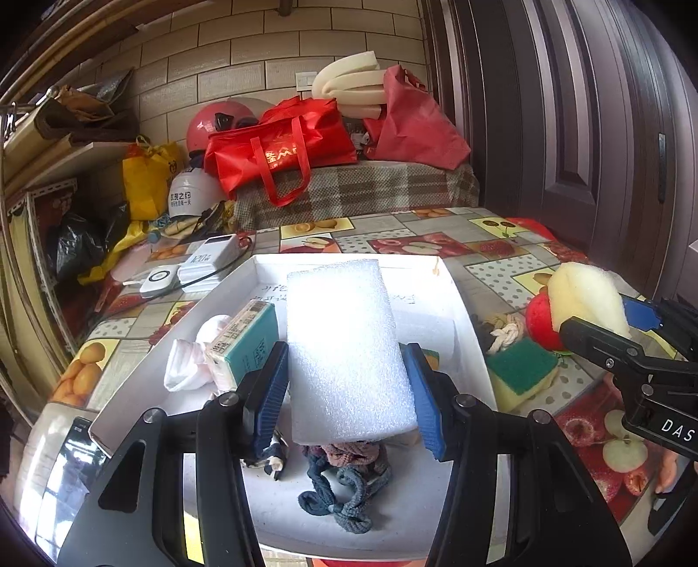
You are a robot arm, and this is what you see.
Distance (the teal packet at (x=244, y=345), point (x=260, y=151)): 58 cm
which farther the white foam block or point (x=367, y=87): point (x=367, y=87)
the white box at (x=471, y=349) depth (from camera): 17 cm
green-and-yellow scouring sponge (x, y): (x=519, y=371)
